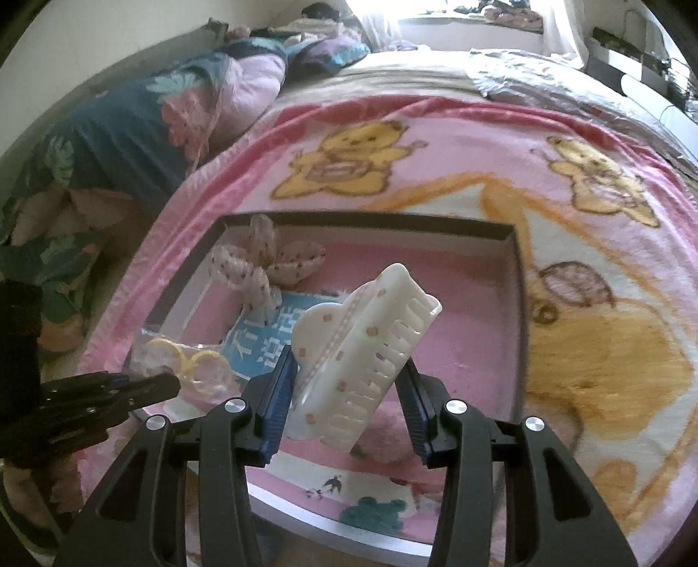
Tell me the distance between the camera and the box at (x=518, y=305).
a. 15.0 cm
b. 27.2 cm
c. 8.3 cm
a.
Need depth of the hair clip at (x=366, y=350) from the camera.
a. 9.2 cm
b. 40.5 cm
c. 24.7 cm
d. 15.1 cm
a.
How far would I have to move to get from the hair clip at (x=366, y=350) to point (x=448, y=330) in a straight line?
a. 10.9 cm
b. 23.2 cm
c. 49.5 cm
a.
From where this photo was taken, how far away is point (x=463, y=332)?
a. 7.3 cm
b. 17.6 cm
c. 4.7 cm
d. 11.4 cm
b.
does point (x=360, y=184) sit further than 10 cm away from the lens
a. Yes
b. No
a.
